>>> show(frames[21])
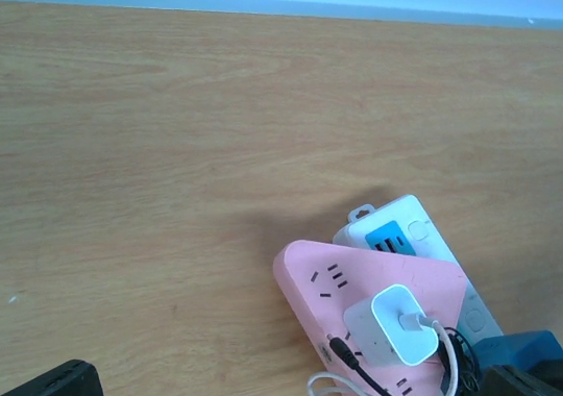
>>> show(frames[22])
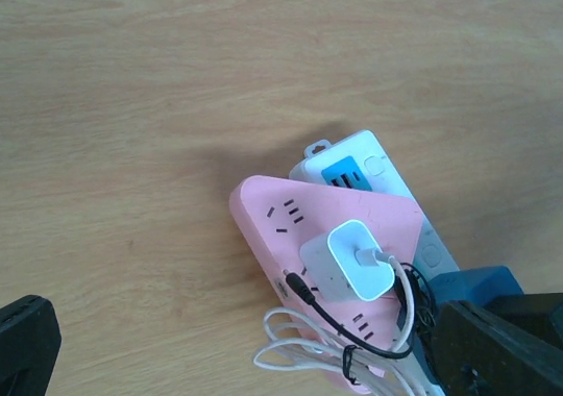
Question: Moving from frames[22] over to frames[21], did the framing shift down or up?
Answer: up

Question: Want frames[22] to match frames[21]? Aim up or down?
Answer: up

